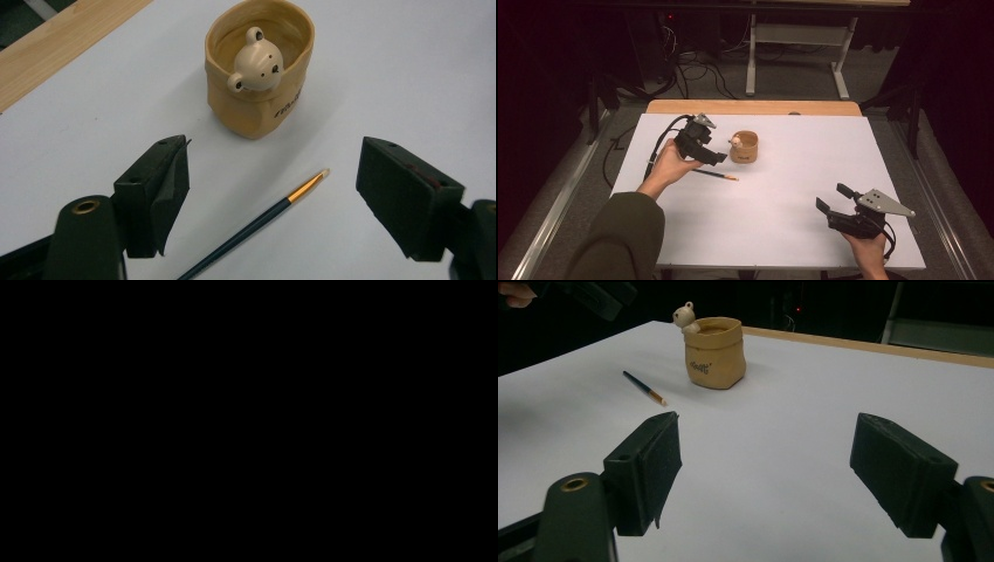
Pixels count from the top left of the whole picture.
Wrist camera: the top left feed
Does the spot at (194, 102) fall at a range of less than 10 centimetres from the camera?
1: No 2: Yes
1: No
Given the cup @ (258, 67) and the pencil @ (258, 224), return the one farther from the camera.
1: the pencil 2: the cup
1: the pencil
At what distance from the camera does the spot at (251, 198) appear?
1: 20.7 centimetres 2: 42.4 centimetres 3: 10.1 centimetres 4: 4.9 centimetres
1: 20.7 centimetres
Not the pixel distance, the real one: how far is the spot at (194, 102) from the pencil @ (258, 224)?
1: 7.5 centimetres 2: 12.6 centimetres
2: 12.6 centimetres
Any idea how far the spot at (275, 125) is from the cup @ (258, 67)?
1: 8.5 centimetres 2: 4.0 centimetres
1: 8.5 centimetres
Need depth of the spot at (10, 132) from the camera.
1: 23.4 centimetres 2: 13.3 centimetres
1: 23.4 centimetres
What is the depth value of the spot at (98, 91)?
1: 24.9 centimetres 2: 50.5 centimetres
1: 24.9 centimetres
